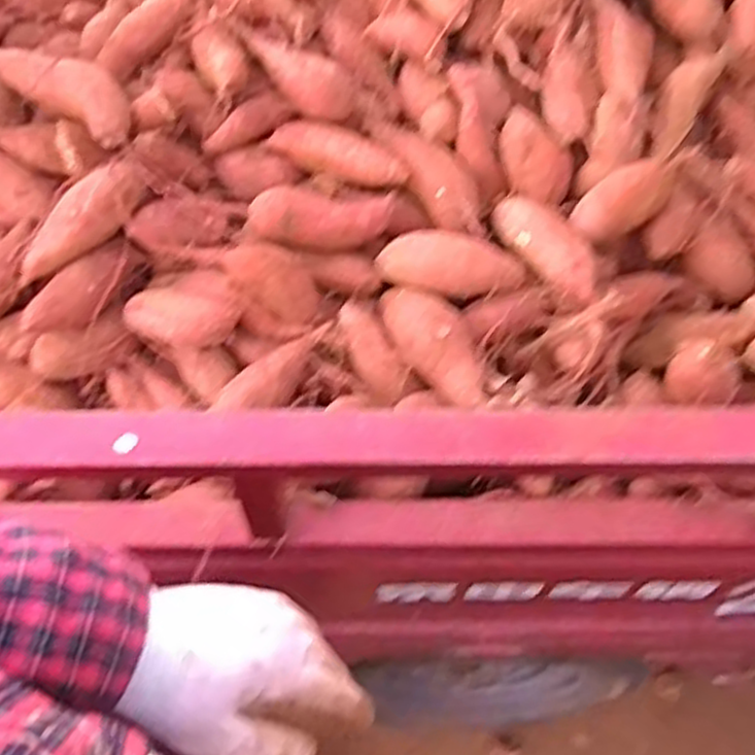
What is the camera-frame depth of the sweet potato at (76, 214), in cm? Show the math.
Edge pixels: (21, 282), (137, 165)
Actual size across the view ≈ 14.0 cm
Apparent size = sqrt((137 - 21)^2 + (282 - 165)^2) = 165 px
Focal length ≈ 790 px
Distance from the camera = focal length * actual size / apparent size = 790 * 14.0 / 165 = 67.0 cm
